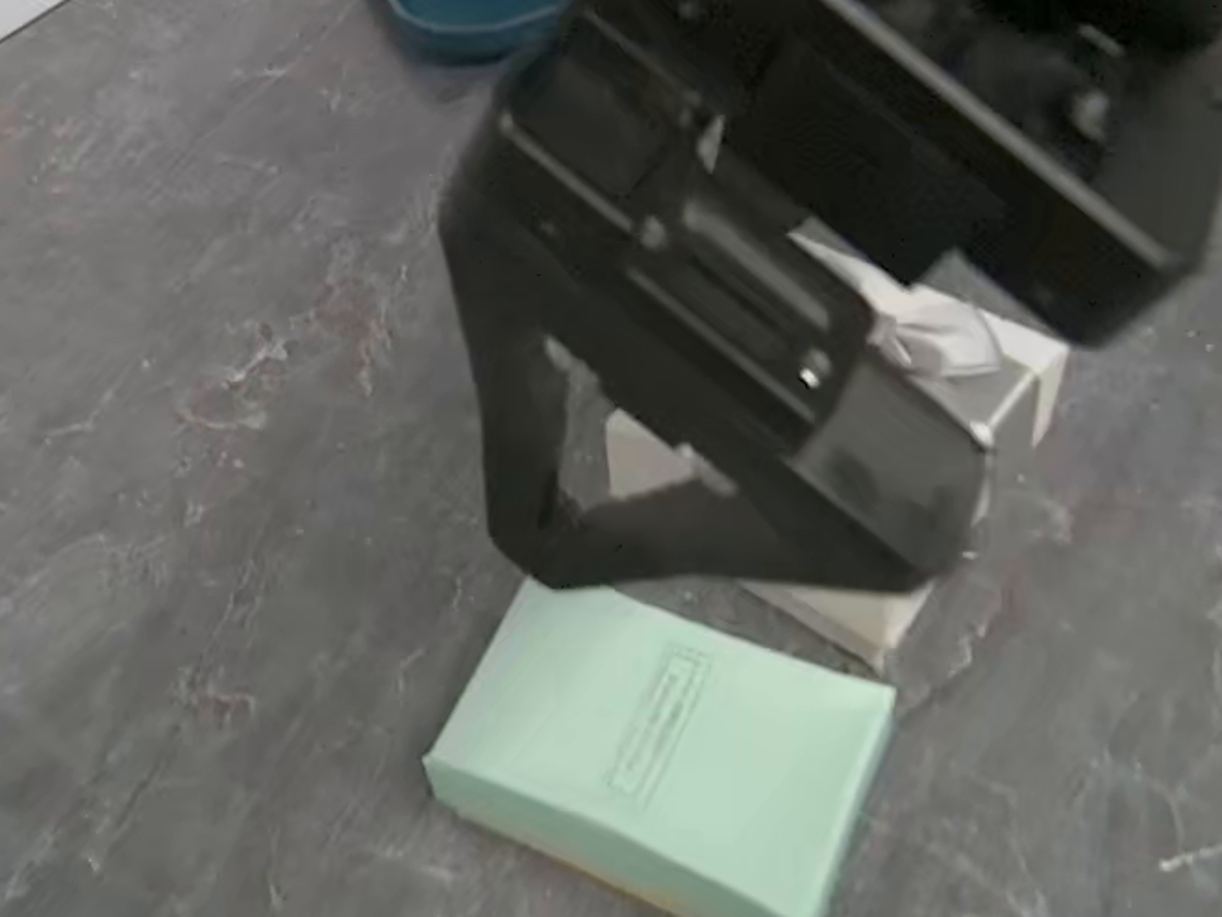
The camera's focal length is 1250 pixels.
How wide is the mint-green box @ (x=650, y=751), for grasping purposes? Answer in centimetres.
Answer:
About 5.1 cm.
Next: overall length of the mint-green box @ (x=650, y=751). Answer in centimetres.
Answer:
About 8.0 cm.
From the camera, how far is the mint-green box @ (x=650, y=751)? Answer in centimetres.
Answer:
About 24.4 cm.
